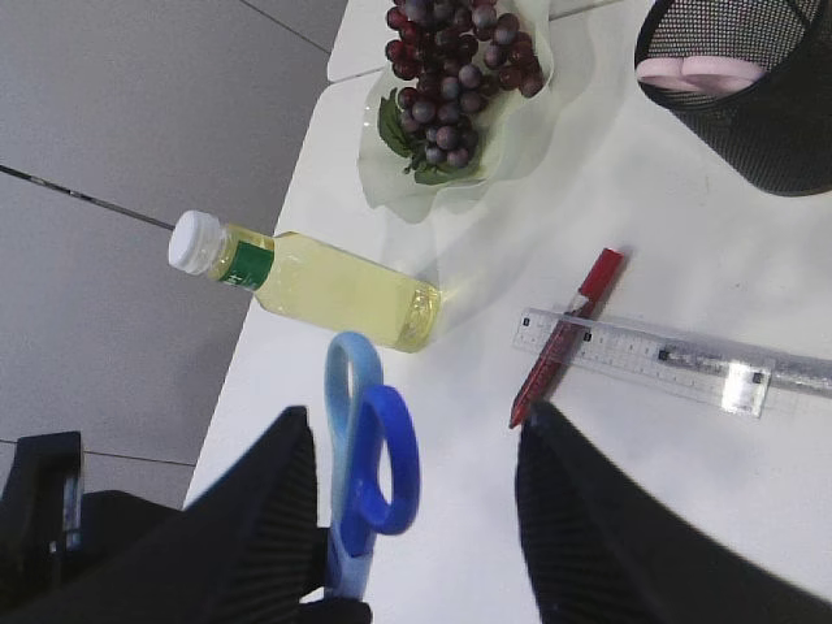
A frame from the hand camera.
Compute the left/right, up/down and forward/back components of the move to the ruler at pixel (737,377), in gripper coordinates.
right: 165 mm; down: 101 mm; forward: 169 mm
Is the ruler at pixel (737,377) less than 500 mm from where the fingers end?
yes
